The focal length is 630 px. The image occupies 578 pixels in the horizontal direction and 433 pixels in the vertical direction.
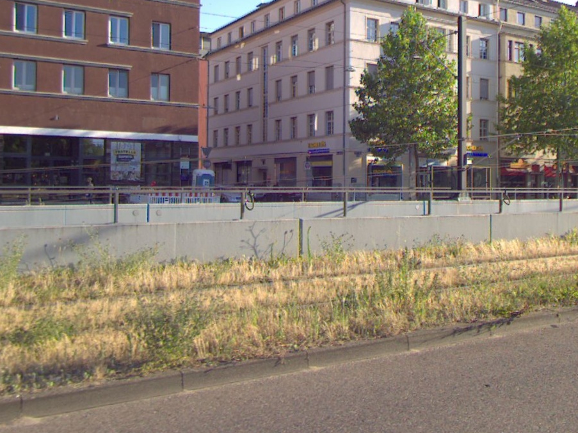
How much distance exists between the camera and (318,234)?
34.8 feet

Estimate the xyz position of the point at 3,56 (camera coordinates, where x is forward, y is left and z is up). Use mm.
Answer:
(34586, 15693, 8491)

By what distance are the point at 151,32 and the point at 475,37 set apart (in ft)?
93.9

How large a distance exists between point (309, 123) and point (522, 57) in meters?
18.0

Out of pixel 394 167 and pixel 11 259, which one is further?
pixel 394 167

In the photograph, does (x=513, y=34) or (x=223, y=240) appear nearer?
(x=223, y=240)

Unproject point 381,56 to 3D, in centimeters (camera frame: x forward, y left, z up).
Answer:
(3983, -601, 993)

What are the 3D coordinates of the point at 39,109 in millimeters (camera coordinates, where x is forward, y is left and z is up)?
(35737, 14090, 5821)

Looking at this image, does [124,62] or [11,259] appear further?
[124,62]

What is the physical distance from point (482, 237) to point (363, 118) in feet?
92.4

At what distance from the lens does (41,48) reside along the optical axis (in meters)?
35.5

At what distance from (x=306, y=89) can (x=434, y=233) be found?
40.7 metres

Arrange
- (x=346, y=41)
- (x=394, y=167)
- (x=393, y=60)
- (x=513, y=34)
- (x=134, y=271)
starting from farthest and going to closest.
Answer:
(x=513, y=34)
(x=394, y=167)
(x=346, y=41)
(x=393, y=60)
(x=134, y=271)

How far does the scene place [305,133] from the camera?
169ft

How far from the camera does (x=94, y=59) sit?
1456 inches

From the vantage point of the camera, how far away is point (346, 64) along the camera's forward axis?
46.3 m

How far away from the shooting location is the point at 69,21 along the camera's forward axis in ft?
119

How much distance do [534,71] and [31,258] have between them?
4772 cm

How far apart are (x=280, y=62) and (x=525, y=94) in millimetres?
20809

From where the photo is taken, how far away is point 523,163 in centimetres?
5551

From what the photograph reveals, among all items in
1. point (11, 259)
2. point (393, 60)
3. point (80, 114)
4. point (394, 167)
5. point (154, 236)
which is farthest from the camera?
point (394, 167)

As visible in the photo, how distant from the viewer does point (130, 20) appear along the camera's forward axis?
1494 inches

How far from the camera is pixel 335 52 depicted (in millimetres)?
47400
